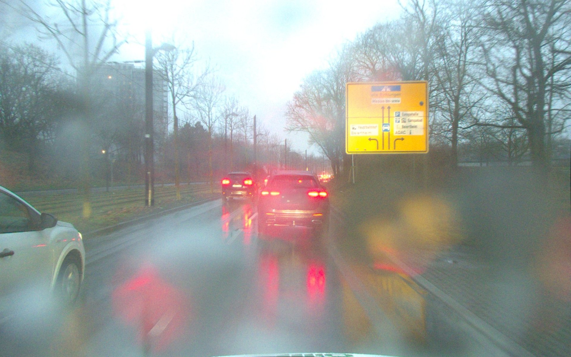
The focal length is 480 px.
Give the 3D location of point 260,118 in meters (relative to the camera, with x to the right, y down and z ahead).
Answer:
(-1.31, -2.38, 21.00)

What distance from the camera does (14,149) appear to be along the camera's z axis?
52.7m

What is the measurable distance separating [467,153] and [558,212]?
5613 millimetres

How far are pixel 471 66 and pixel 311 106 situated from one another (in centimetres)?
679

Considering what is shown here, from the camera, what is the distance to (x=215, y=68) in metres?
24.7

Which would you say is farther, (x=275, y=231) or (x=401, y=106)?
(x=401, y=106)

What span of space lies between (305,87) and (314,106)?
0.84 meters

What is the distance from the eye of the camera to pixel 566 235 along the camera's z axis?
10216 mm

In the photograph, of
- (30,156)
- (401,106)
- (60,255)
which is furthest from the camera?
(30,156)

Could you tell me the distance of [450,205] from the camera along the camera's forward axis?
65.9 feet

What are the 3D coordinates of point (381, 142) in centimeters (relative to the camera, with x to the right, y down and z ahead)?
(393, -137, 2075)

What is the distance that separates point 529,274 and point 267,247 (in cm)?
575

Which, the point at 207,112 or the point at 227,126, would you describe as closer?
the point at 207,112

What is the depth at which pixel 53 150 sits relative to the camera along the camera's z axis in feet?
193

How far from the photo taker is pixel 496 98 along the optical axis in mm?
19548

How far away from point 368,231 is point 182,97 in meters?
16.2

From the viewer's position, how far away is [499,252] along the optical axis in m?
9.20

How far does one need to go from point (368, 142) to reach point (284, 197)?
10.1 metres

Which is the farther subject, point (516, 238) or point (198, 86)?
point (198, 86)

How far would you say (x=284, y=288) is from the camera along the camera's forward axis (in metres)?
11.1

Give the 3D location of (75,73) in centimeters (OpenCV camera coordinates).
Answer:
(-608, -277, 1360)

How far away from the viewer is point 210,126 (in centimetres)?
3389

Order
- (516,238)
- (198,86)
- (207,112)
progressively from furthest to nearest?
(207,112), (198,86), (516,238)
